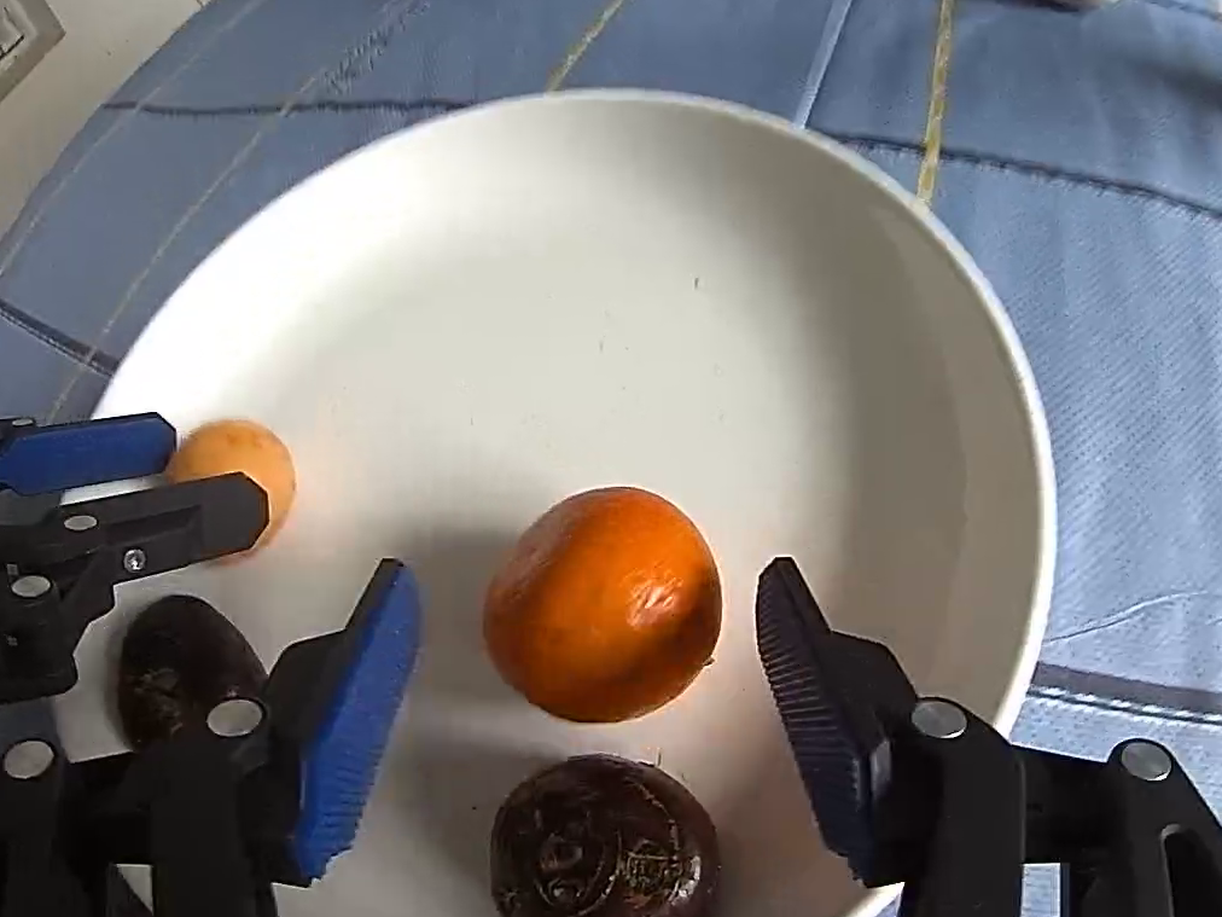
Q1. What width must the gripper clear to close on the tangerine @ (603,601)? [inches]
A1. 1.7in.

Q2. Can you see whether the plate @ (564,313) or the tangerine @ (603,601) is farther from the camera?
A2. The plate.

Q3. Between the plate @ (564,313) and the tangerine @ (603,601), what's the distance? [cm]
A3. 11.0cm.

